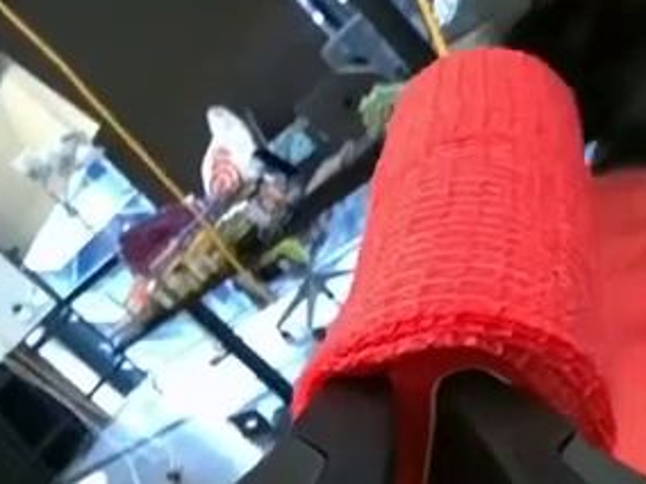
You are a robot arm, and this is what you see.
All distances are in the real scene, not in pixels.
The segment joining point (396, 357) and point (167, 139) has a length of 3.82 meters.
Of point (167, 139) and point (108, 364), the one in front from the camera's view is point (167, 139).
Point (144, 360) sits 4.94 meters from the camera.
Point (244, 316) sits 3.90 meters from the camera.
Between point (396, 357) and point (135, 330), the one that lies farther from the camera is point (135, 330).
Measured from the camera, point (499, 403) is 0.08 meters away.
